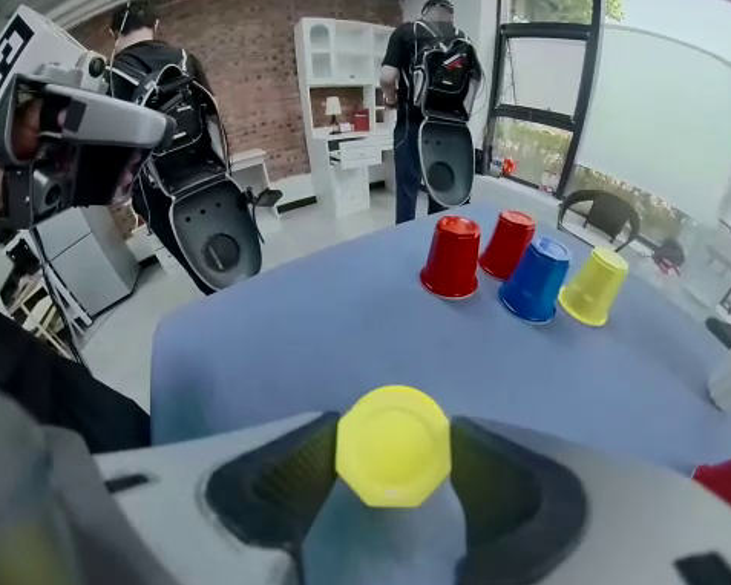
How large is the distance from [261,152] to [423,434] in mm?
2307

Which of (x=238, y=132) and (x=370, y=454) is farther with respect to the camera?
(x=238, y=132)

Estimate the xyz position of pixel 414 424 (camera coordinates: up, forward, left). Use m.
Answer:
(-0.057, 0.089, -0.020)

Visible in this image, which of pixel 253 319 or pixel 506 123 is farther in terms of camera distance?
pixel 506 123

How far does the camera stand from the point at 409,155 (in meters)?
1.20

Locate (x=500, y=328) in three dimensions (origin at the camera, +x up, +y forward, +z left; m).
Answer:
(-0.038, 0.217, -0.142)

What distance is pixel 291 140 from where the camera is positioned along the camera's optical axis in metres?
2.22

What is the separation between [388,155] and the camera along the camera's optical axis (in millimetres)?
2720

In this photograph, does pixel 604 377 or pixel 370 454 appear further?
pixel 604 377

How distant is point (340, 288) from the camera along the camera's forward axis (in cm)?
28.9

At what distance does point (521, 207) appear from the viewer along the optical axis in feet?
5.80

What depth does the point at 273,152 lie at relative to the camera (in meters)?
2.21

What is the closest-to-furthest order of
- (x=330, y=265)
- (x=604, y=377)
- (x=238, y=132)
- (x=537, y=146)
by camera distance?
(x=604, y=377) < (x=330, y=265) < (x=537, y=146) < (x=238, y=132)

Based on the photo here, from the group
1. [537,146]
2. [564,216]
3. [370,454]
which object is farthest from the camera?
[537,146]

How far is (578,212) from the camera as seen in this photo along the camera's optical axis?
1.38 meters

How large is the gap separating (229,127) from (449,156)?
6.924 ft

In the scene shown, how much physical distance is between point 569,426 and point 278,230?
247.6 cm

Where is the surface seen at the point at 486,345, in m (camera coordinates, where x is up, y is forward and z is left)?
(-0.052, 0.205, -0.119)

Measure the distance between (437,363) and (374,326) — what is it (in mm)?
74

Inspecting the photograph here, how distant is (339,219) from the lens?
7.607 feet

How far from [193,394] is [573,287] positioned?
1.419ft

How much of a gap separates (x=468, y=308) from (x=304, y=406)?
0.20 m

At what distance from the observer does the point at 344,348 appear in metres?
0.22
